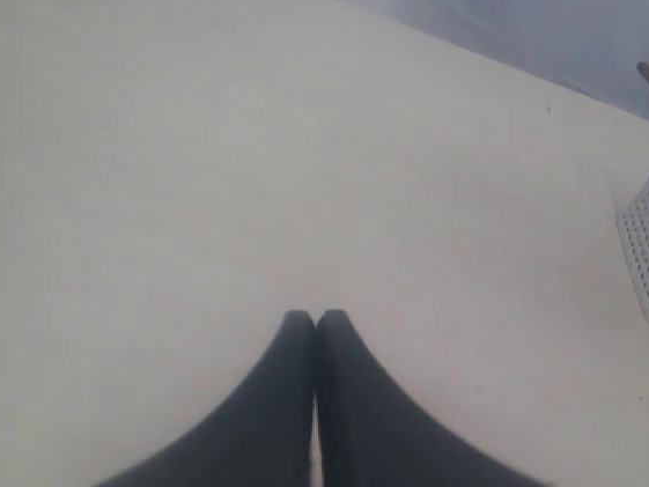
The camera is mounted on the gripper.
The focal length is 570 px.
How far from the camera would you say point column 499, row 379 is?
32.1 cm
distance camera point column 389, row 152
44.9 cm
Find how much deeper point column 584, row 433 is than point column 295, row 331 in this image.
20.7 cm
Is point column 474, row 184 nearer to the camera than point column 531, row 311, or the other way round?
point column 531, row 311
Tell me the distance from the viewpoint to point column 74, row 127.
35.2 cm
